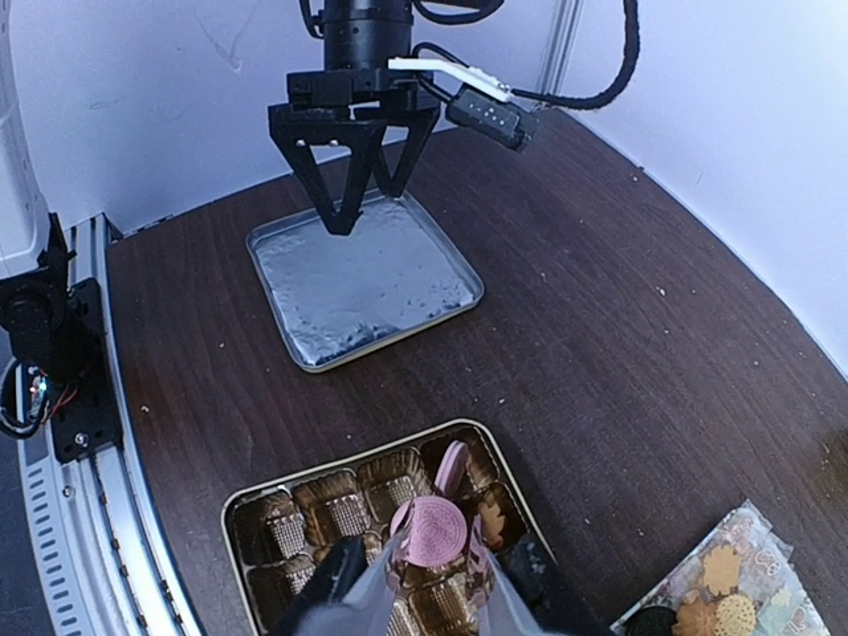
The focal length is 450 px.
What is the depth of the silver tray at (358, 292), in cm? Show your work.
Actual span: about 18.8 cm
Edges: (271, 307), (445, 235)
Apparent span = sqrt((445 - 271)^2 + (307 - 235)^2) = 188 px
Distance from the camera = focal length * actual span / apparent span = 450 * 18.8 / 188 = 45.0 cm
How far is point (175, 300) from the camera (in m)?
0.391
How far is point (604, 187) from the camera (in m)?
0.555
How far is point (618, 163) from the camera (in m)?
0.600
